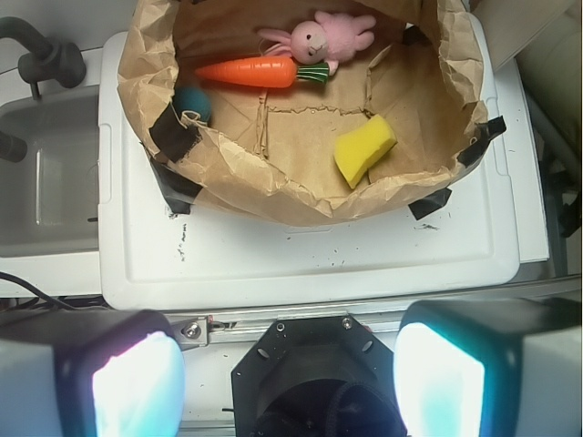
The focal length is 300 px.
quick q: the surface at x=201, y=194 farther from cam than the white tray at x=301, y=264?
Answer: No
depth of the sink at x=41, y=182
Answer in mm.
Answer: 311 millimeters.
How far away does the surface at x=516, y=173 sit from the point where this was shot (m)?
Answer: Estimated at 0.293 meters.
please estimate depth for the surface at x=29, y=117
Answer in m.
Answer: Roughly 0.315 meters.
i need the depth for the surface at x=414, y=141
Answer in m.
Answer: It's 0.293 meters away.
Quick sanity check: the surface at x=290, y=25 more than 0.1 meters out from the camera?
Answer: Yes
